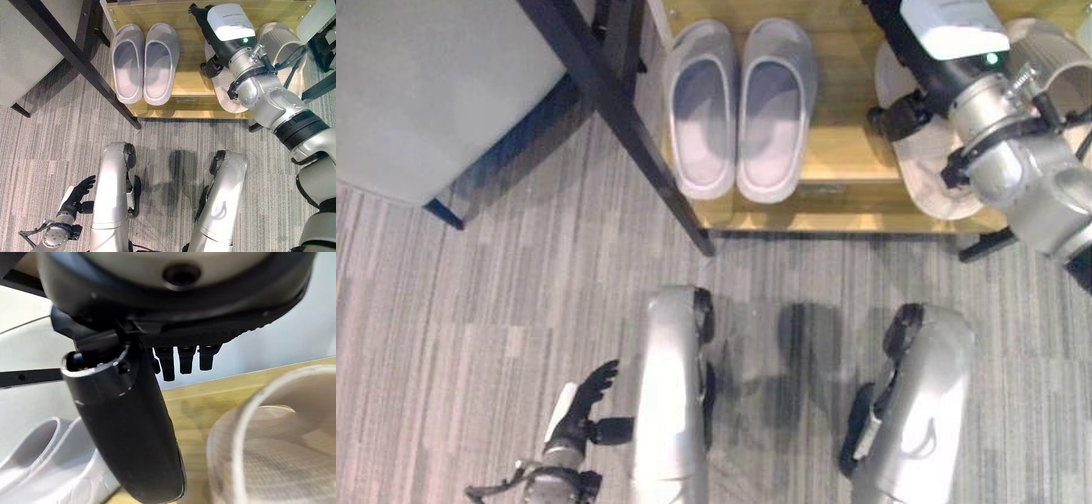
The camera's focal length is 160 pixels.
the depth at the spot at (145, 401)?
60 mm
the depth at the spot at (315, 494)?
105 mm
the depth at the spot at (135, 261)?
38 mm
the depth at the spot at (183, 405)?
274 mm
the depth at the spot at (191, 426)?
256 mm
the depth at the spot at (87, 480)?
151 mm
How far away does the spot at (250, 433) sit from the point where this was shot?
181 mm
